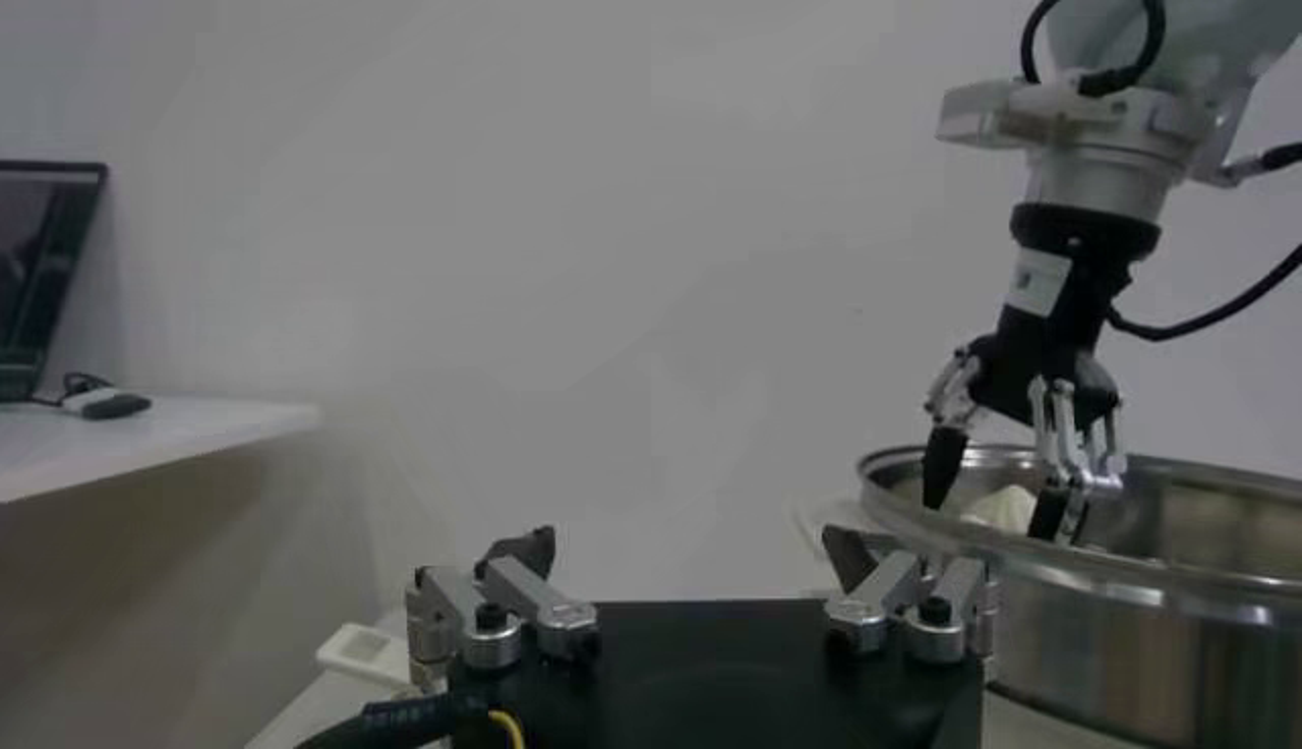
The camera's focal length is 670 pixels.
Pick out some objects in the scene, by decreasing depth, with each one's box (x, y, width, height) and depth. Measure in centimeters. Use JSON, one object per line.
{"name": "black monitor", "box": [0, 161, 108, 240], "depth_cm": 64.7}
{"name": "white object", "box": [960, 484, 75, 51], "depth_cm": 45.3}
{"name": "white object", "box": [0, 397, 319, 106], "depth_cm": 42.5}
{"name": "white object", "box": [315, 623, 96, 67], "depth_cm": 42.2}
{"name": "white object", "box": [1005, 248, 67, 70], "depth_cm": 35.5}
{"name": "silver metal pot", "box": [861, 446, 441, 303], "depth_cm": 25.5}

